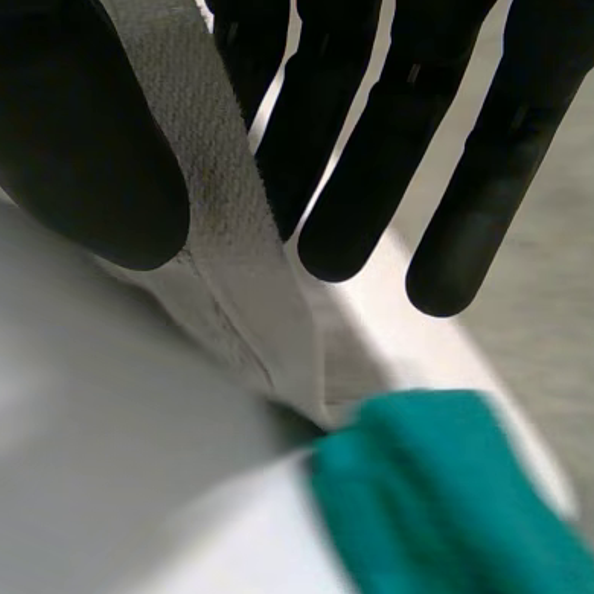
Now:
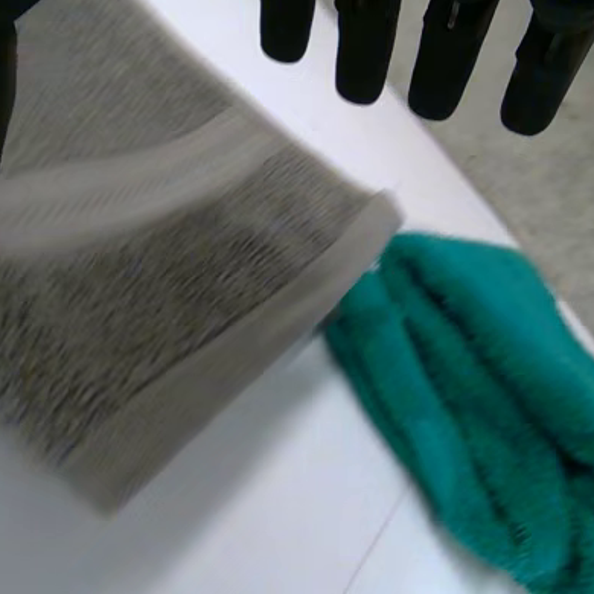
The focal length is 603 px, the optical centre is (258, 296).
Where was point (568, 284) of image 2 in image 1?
[535, 406]
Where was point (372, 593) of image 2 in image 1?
out of view
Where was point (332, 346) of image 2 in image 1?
[310, 494]
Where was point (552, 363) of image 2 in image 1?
[499, 532]
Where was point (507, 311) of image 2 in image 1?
[464, 479]
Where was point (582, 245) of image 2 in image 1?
[547, 372]
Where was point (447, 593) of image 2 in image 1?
out of view
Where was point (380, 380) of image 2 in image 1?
[350, 533]
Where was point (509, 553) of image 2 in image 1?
out of view
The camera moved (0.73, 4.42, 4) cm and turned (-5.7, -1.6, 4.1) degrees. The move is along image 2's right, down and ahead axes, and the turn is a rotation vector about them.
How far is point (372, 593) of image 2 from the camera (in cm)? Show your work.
In image 1: out of view, so can't triangulate
Estimated depth ~ 20.9 cm
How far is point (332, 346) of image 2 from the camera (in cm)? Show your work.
In image 1: (310, 494)
Lens distortion: small
Corrected for the turn = (310, 494) rotated by (5.7, 1.6, -4.1) degrees = (337, 425)
Parallax in y = 425 - 346 = 79 px
Pixels from centre = 425 - 296 = 129 px
Depth = (focal length * move down - pixels from centre * move ahead) / parallax = (603 * 4.42 - 129 * 4) / 79 = (2665.26 - 516) / 79 = 2149.26 / 79 = 27.2 cm
